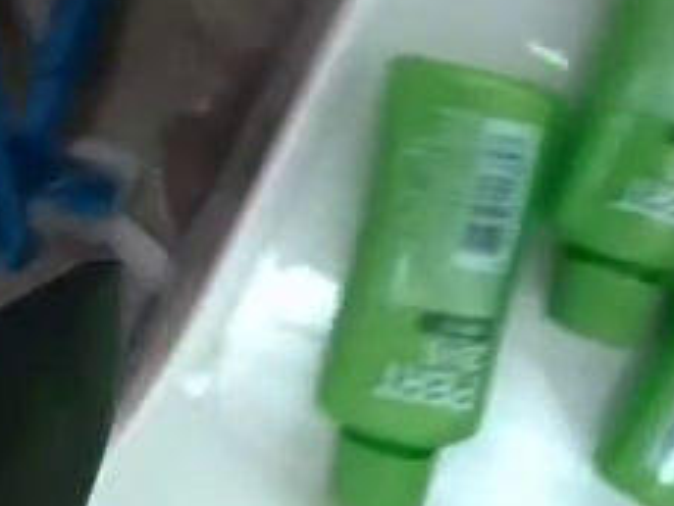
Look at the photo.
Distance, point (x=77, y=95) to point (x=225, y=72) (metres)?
0.033

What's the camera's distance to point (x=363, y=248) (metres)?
0.203

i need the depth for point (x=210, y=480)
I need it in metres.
0.214

